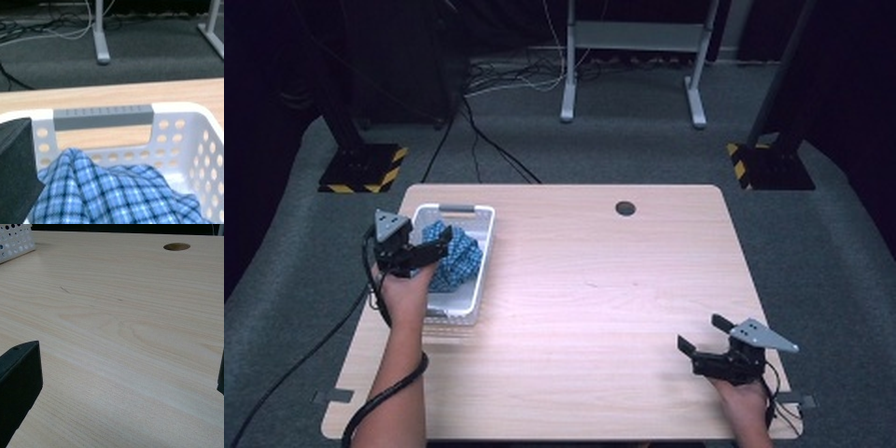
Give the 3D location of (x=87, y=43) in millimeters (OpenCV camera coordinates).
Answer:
(-153, -424, 1972)

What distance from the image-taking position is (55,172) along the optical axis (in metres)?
0.187

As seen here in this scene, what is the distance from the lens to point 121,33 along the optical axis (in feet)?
6.925

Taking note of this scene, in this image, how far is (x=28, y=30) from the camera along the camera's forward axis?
2.081m

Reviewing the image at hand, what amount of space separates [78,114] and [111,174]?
80 mm

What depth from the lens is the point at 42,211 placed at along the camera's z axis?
0.170 m

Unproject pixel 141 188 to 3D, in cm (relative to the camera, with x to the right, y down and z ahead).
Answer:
(1.7, 4.3, 17.4)

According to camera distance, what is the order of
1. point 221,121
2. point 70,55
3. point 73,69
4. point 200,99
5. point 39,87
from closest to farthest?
point 221,121 → point 200,99 → point 39,87 → point 73,69 → point 70,55

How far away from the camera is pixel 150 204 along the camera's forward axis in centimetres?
16.5

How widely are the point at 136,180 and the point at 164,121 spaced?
89 millimetres

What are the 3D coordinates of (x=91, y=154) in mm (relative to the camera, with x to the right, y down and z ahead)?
(-17, 36, 266)

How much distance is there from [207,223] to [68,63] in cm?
162.4

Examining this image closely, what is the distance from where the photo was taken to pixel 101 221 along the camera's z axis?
0.162m

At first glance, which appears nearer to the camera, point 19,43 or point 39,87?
point 39,87

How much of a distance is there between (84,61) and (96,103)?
1.435m

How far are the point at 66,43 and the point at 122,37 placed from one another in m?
0.367

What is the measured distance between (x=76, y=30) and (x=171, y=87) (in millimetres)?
1800

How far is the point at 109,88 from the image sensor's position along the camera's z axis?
416 mm

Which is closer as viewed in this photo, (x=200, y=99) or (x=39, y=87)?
(x=200, y=99)

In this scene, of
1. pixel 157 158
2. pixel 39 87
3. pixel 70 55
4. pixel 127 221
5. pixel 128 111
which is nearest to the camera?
pixel 127 221

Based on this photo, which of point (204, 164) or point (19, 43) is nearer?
point (204, 164)

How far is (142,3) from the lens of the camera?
2.290 meters

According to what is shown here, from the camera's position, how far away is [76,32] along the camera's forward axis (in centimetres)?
209.2
